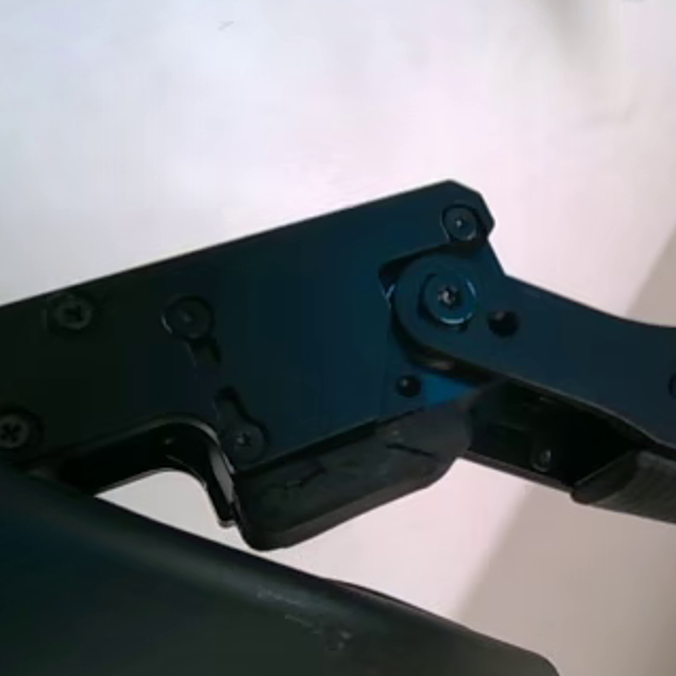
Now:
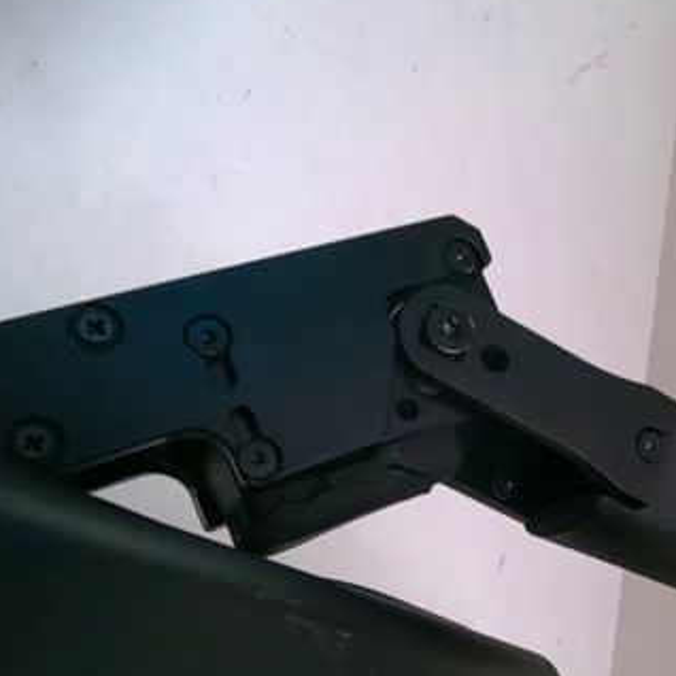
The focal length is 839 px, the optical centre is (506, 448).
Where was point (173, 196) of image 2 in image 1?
[98, 92]
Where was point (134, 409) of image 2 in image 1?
on the gripper
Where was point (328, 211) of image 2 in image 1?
[260, 154]
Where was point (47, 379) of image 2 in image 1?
on the gripper
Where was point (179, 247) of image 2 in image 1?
[89, 138]
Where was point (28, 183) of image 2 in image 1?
out of view
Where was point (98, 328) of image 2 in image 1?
on the gripper
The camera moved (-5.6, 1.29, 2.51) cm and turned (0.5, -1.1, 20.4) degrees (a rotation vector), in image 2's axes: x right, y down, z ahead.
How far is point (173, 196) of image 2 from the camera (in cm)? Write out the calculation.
Same point in image 1: (98, 92)
Lens distortion: small
Corrected for the turn = (98, 92) rotated by (-0.5, 1.1, -20.4) degrees = (23, 263)
Parallax in x = 23 - 173 = -150 px
Pixels from centre = 23 - 506 = -483 px
Depth = (focal length * move right - pixels from centre * move ahead) / parallax = (839 * (-5.6) - (-483) * 2.51) / (-150) = (-4698.4 - (-1212.33)) / (-150) = -3486.07 / (-150) = 23.2 cm
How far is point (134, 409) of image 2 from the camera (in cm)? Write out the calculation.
Same point in image 1: it moves with the camera, so can't triangulate
Estimated depth ~ 7.2 cm
